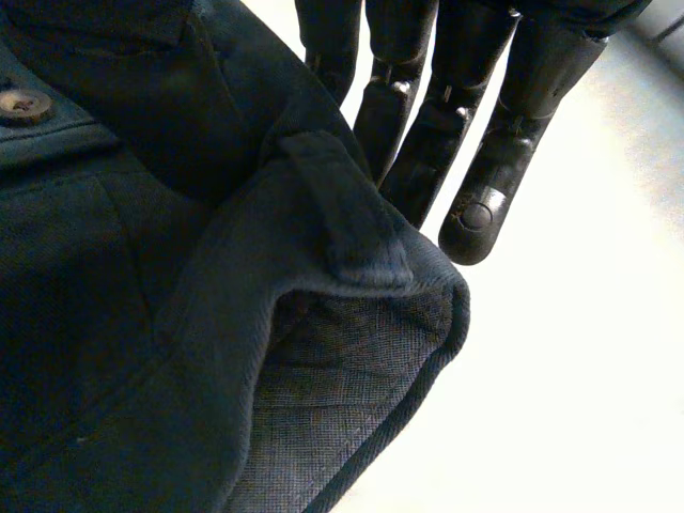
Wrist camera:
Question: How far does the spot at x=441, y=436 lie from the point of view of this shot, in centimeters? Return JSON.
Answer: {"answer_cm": 56.1}

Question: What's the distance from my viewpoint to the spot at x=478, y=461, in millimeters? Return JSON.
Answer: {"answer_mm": 563}

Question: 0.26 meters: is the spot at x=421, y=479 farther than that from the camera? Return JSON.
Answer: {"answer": true}

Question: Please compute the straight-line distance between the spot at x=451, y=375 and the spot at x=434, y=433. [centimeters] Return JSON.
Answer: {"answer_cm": 8.8}

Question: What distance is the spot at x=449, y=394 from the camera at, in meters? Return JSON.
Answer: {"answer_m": 0.589}

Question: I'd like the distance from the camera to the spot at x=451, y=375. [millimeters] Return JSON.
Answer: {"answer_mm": 611}

